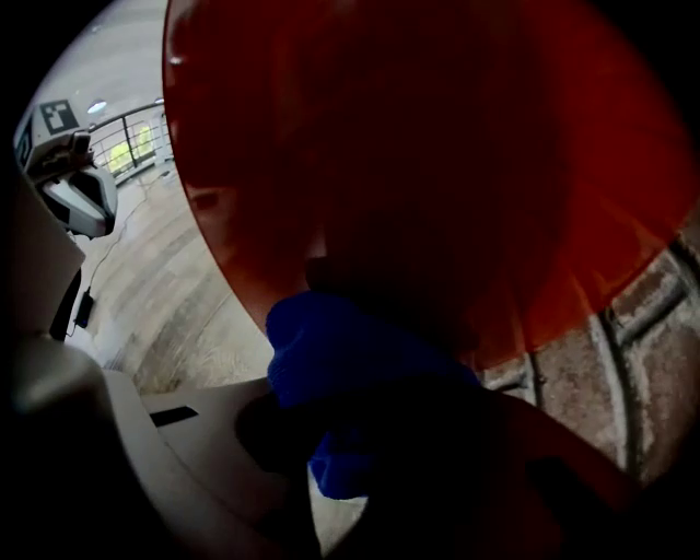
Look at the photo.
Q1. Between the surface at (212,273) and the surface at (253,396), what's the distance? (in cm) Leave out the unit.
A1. 39.0

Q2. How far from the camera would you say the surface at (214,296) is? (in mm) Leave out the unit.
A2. 291

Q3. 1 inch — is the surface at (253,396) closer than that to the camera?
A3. No

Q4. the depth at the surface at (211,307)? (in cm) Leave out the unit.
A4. 27.4

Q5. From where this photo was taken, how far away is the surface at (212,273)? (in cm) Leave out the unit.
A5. 32.7

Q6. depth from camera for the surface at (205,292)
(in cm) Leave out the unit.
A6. 29.1

